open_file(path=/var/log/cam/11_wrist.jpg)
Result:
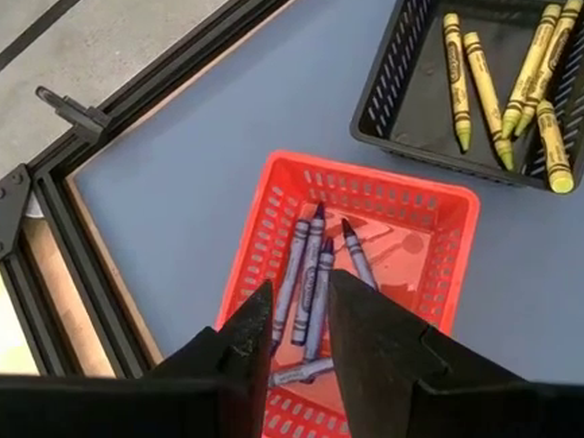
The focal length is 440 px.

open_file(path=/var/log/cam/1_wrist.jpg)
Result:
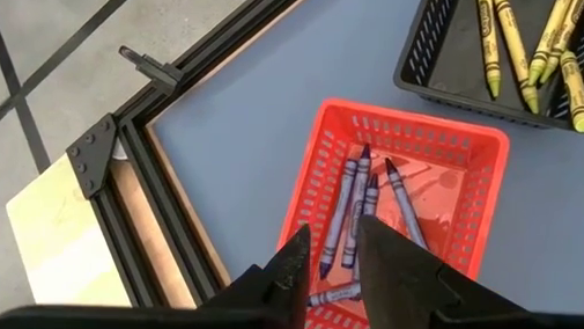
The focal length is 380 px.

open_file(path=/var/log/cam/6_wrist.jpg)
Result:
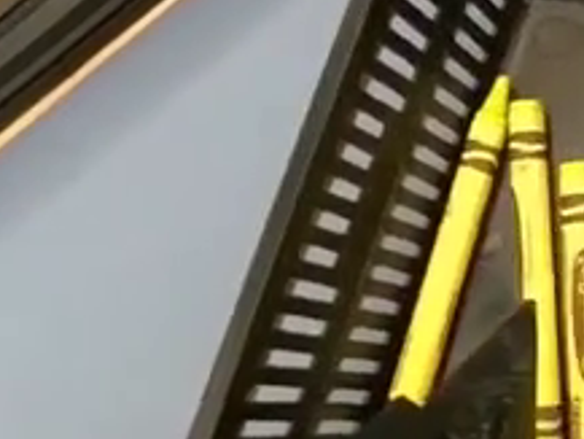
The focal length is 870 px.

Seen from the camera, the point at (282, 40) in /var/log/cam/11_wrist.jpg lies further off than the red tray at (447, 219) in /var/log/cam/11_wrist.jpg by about 2.9 inches.
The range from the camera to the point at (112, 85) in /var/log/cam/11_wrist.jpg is 46.9 inches.
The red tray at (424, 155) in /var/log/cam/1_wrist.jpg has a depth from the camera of 10.5 inches.
